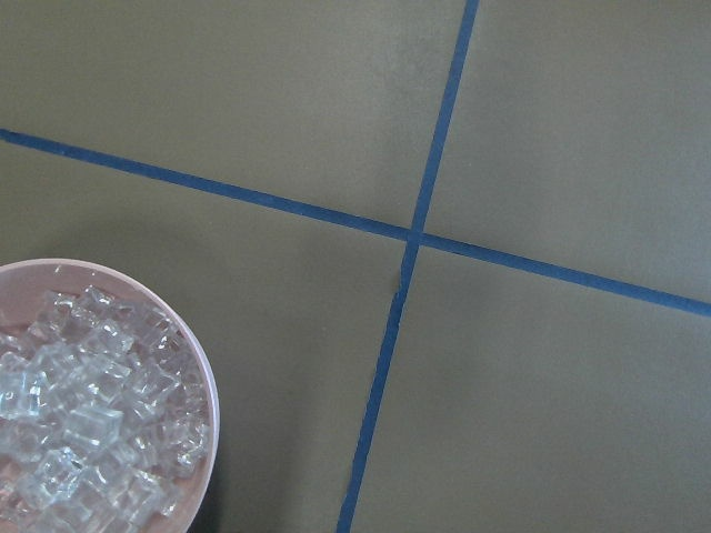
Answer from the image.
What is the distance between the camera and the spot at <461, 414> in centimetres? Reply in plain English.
From where the picture was taken, the spot at <461, 414> is about 38.7 centimeters away.

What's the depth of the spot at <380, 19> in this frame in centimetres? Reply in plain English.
Along the camera's viewing axis, the spot at <380, 19> is 42.5 centimeters out.

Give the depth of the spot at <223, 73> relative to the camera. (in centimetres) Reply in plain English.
From the lens, the spot at <223, 73> is about 41.9 centimeters away.

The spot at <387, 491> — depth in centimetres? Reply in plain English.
The spot at <387, 491> sits 38.0 centimeters from the camera.

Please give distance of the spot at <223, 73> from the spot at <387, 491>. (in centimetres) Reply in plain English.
The distance from the spot at <223, 73> to the spot at <387, 491> is 35.2 centimeters.

